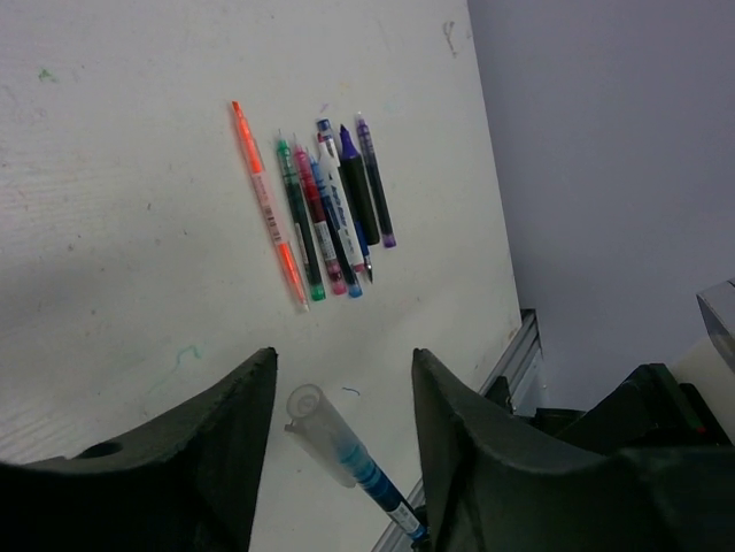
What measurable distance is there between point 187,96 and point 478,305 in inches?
17.23

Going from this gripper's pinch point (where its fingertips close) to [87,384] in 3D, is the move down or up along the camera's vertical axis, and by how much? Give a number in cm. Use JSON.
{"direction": "down", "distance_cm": 2.4}

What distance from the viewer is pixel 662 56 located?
57.1 centimetres

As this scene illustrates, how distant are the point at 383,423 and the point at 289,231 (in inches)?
7.56

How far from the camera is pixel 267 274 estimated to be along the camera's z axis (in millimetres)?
296

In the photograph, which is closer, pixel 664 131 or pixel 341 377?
pixel 341 377

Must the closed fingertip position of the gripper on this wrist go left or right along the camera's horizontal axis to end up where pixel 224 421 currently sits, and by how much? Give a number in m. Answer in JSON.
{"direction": "left", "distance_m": 0.021}

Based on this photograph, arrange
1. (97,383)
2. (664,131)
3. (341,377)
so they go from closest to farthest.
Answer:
(97,383) < (341,377) < (664,131)

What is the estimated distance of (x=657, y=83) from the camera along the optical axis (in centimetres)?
58.2

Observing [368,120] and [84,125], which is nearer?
[84,125]

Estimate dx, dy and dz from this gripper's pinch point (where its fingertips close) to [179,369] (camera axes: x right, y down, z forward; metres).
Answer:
(-0.098, 0.024, 0.094)

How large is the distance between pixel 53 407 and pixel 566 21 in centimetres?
71.3

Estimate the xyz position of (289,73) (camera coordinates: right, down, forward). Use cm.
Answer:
(-6.2, -15.1, 32.5)

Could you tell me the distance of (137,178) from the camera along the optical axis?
229mm

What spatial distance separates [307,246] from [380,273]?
10.2 centimetres

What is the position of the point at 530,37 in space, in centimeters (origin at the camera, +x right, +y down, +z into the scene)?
(22.4, -34.9, 64.0)

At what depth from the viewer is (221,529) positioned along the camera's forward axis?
0.084m

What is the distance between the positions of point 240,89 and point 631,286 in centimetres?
63.6

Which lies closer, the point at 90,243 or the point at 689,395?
the point at 689,395

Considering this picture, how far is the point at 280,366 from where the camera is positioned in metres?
0.301

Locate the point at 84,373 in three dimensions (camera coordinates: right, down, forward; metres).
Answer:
(-0.133, 0.043, 0.203)

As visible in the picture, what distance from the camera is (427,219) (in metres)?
0.488

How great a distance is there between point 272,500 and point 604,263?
0.607 meters

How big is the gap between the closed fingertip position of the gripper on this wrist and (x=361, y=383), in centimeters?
23.3

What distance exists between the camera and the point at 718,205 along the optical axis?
0.592 meters

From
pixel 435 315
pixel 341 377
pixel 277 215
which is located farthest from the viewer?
pixel 435 315

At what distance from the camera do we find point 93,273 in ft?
0.685
